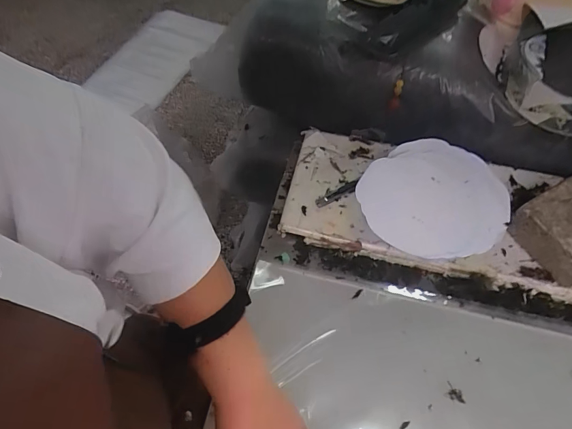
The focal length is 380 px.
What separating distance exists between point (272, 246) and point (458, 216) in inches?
8.92

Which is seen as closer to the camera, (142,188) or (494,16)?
(142,188)

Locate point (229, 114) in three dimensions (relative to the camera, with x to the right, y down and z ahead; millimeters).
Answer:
(-250, -442, 1682)

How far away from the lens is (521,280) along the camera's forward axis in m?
0.452

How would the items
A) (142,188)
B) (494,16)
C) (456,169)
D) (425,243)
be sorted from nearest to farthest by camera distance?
(142,188), (425,243), (456,169), (494,16)

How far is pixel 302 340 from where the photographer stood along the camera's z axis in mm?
430

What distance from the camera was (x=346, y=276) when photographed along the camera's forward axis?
18.24 inches

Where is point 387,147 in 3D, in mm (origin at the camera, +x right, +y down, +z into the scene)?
(146, -96, 548)

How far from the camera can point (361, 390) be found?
1.324ft

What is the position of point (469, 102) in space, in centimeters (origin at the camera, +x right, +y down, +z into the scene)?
(24.0, -14.6, 49.9)

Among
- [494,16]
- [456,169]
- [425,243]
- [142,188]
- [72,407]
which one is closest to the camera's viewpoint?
[72,407]

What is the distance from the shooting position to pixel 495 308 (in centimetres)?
44.2

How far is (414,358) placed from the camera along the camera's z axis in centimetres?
41.0

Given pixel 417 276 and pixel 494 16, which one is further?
pixel 494 16

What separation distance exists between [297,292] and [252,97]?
457 millimetres

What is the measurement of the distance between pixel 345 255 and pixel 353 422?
0.185 meters

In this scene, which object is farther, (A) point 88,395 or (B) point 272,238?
(B) point 272,238

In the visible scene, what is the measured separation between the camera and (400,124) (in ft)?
1.715

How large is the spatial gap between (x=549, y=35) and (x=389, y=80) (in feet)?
0.721

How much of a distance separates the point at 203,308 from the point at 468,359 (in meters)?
0.290

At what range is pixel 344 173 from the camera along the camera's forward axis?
1.719 feet

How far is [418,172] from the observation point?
1.508 feet

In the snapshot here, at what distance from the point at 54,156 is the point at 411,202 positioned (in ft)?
1.169
